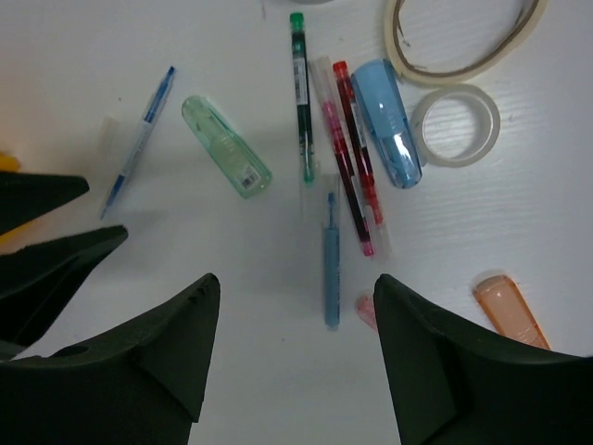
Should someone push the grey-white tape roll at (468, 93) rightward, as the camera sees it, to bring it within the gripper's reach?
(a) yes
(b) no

b

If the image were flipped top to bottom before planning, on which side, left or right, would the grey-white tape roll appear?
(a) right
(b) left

a

